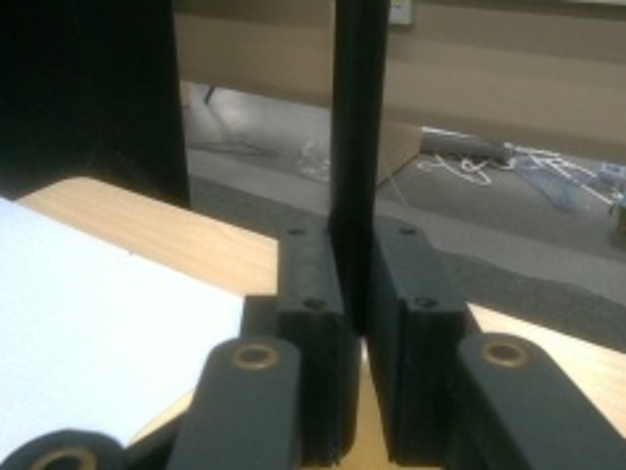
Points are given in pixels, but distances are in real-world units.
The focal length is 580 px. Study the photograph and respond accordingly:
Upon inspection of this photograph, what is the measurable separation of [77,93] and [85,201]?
0.761m

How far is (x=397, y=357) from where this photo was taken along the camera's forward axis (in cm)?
8.0

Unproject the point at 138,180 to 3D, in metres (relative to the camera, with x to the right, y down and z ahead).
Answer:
(-0.399, -0.124, 1.301)

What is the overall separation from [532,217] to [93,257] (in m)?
1.574

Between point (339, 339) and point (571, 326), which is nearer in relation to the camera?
point (339, 339)

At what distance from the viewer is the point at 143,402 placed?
296mm

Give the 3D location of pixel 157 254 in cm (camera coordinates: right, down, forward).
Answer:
(-12.2, 1.5, 44.6)

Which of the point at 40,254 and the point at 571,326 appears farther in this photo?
the point at 571,326

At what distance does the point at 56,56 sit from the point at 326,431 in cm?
121.2

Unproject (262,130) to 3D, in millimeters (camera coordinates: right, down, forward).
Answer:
(-208, -430, 2357)

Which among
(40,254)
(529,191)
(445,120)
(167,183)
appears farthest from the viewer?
(529,191)

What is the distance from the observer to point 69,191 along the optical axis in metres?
0.540

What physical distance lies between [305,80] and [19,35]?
0.774 metres

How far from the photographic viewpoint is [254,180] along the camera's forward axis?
1972mm

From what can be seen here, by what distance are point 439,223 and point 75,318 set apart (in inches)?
57.83

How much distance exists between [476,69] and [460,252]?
19.59 inches

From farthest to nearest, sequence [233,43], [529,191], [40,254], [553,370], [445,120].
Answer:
[529,191], [233,43], [445,120], [40,254], [553,370]

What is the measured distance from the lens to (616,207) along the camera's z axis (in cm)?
172.1

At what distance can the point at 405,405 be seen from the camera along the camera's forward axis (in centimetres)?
8.0

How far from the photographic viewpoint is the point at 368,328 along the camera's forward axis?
100 mm

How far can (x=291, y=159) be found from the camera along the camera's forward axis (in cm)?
211.4

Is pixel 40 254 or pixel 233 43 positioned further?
pixel 233 43

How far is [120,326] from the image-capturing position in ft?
1.141
